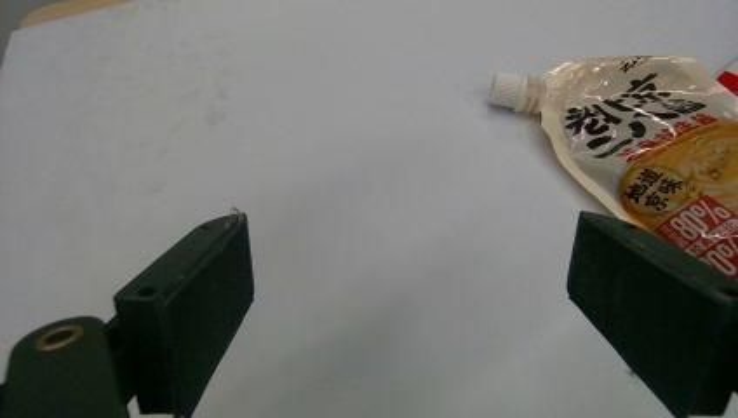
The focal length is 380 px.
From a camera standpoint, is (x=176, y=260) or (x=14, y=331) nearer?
(x=176, y=260)

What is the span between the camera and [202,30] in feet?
0.918

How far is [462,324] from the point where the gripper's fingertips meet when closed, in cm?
5.5

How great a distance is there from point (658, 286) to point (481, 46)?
0.220 meters

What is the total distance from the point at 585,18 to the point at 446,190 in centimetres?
18.9

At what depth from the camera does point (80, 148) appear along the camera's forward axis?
0.212m

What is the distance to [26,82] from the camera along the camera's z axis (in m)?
0.253

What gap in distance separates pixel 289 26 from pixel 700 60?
0.270 meters

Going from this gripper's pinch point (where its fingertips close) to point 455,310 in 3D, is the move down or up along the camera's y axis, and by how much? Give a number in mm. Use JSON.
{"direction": "down", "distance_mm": 33}

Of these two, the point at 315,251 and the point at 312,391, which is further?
the point at 315,251

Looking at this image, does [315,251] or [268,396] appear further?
[315,251]

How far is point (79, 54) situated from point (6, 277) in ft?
0.594

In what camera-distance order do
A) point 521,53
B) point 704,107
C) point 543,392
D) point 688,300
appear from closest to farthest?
point 688,300 < point 543,392 < point 704,107 < point 521,53

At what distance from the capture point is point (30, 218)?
0.607 feet

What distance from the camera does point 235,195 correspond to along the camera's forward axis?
0.188 m

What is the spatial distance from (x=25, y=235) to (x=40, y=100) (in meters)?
0.113

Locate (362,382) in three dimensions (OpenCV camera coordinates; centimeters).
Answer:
(-0.2, 6.2, 13.5)

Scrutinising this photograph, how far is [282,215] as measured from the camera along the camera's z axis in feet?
0.588

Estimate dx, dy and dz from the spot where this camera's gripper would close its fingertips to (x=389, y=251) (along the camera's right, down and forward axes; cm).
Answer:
(-0.1, 1.1, 5.1)

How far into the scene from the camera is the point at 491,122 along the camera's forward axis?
0.683 feet

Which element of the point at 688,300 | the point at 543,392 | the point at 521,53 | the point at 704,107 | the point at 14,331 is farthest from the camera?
the point at 521,53

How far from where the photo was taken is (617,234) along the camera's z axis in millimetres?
79

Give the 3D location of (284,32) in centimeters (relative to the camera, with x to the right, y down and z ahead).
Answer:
(-6.2, -12.8, 27.3)

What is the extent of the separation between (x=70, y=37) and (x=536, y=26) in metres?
0.343

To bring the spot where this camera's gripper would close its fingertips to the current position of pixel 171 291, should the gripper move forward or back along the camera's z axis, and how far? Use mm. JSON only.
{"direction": "back", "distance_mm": 51}

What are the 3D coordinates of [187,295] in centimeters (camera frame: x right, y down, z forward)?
(-3.2, 1.5, 6.7)

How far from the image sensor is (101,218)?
183 millimetres
